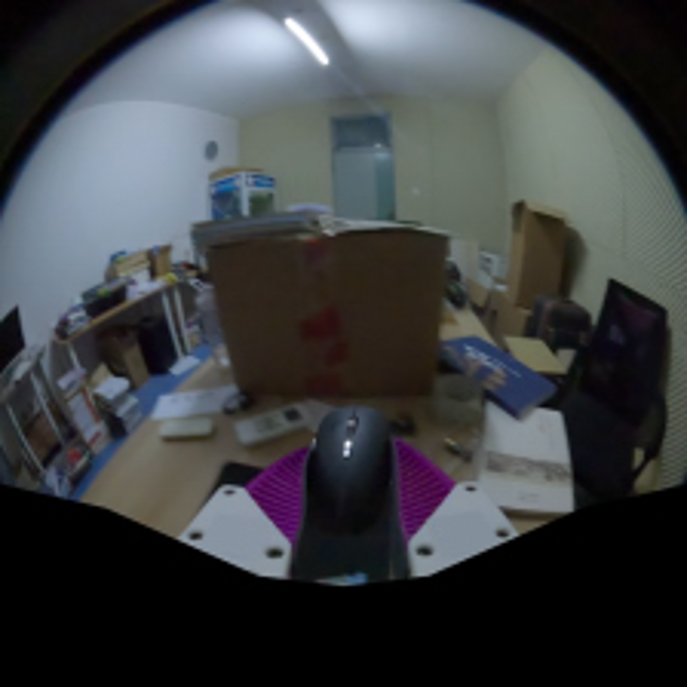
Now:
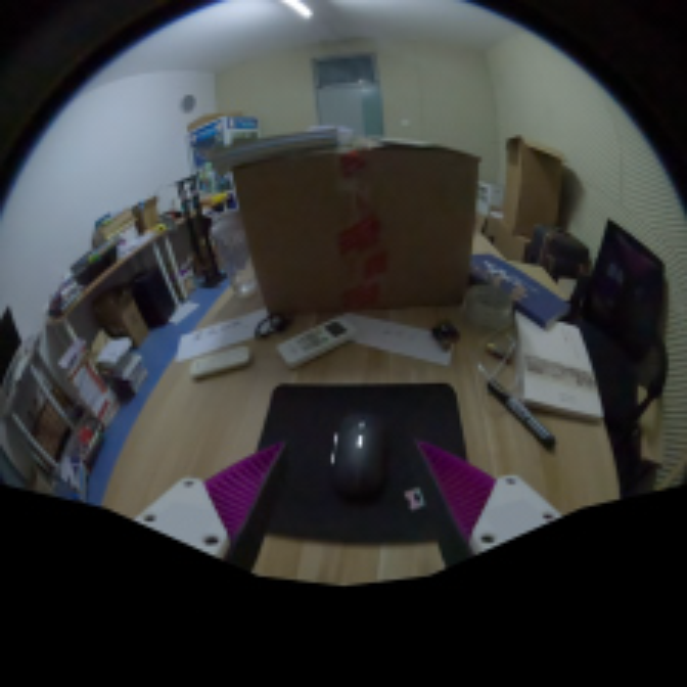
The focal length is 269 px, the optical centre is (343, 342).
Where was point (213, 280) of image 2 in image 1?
hidden
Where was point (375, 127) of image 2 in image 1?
[388, 195]
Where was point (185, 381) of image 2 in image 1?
[154, 439]
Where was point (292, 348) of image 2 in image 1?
[248, 428]
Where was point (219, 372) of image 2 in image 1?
[183, 438]
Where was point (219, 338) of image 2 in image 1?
[191, 406]
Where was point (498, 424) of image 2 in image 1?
hidden
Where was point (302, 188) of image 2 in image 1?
[266, 274]
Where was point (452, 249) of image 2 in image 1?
[417, 339]
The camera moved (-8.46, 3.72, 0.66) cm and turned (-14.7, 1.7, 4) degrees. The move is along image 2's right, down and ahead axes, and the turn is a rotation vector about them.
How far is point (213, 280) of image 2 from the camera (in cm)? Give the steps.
In image 1: hidden, so can't triangulate
Estimated depth: about 248.2 cm
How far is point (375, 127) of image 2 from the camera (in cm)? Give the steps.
In image 1: (388, 195)
Lens distortion: too large to triangulate
Estimated depth: about 263.2 cm
